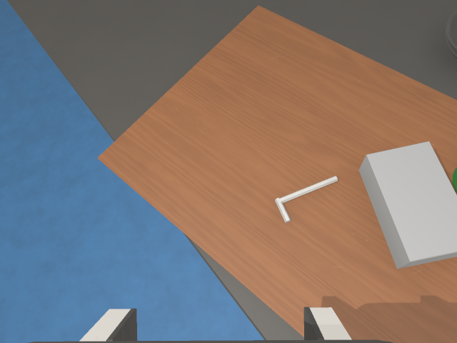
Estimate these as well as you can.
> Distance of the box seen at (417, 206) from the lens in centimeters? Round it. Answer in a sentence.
The camera is 35 cm from the box seen at (417, 206).
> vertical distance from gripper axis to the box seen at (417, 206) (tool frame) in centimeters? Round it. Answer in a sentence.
You need 3 cm up.
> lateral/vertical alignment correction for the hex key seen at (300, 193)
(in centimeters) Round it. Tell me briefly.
8 cm right and 4 cm up, roughly.
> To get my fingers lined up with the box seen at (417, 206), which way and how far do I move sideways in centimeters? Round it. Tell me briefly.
For the box seen at (417, 206): 19 cm right.
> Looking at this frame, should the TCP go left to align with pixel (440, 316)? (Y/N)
N
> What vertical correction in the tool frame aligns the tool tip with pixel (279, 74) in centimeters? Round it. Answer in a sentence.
It's 20 cm up.
